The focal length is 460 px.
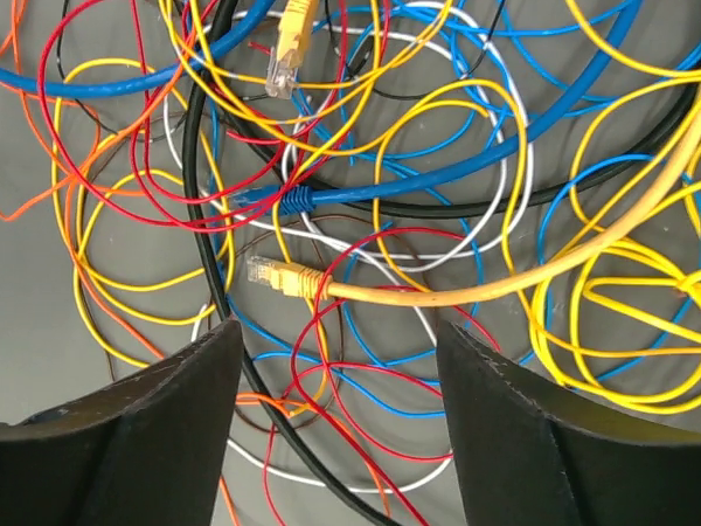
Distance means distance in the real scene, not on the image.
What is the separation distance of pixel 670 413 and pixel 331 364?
0.152 metres

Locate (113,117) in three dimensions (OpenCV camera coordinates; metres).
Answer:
(-0.118, -0.072, 0.227)

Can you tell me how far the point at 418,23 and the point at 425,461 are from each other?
7.92 inches

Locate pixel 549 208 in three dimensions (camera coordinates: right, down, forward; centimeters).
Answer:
(8.2, -2.2, 18.8)

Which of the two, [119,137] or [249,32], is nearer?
[249,32]

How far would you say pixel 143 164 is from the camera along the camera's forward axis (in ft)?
0.744

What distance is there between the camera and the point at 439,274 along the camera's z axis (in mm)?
208

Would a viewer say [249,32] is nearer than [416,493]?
Yes

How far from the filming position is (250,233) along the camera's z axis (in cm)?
22.3

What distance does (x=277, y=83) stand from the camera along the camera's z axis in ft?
0.564

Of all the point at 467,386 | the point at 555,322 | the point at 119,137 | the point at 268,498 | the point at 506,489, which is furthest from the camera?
the point at 268,498

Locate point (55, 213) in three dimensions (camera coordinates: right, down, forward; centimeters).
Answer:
(-15.8, -2.7, 24.4)

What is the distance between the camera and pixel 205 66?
0.630ft

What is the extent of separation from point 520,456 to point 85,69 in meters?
0.254

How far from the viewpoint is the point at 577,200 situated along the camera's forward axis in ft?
0.607

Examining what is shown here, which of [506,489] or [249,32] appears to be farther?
[249,32]

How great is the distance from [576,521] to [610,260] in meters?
0.158

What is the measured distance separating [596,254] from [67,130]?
0.256 meters

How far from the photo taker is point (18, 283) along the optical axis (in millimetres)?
257

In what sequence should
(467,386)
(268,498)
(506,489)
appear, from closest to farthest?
1. (506,489)
2. (467,386)
3. (268,498)

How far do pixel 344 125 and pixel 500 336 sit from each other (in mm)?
116

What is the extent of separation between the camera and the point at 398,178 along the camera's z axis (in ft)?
0.671

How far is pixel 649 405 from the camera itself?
200 mm
